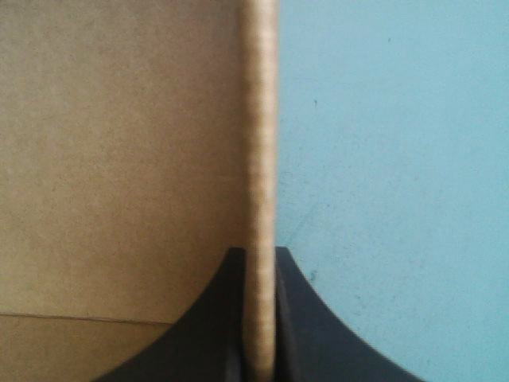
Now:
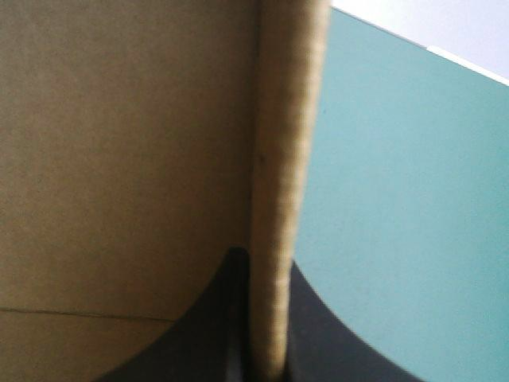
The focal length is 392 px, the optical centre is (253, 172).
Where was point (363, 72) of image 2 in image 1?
out of view
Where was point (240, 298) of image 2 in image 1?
on the gripper
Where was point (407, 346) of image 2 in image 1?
[473, 333]
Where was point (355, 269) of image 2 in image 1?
[408, 235]
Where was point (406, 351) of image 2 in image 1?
[470, 339]
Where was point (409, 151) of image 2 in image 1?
[498, 90]
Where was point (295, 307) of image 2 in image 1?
on the gripper
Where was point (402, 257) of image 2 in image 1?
[476, 225]
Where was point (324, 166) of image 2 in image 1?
[376, 110]
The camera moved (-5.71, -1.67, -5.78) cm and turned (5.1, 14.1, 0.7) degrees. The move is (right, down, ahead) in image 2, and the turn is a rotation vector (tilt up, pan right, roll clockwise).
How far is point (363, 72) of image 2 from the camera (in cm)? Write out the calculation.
Match in image 1: out of view, so can't triangulate
Depth by eye ~ 46.9 cm
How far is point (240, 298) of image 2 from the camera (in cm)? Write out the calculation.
Match in image 1: it moves with the camera, so can't triangulate
Depth by eye ~ 8.9 cm
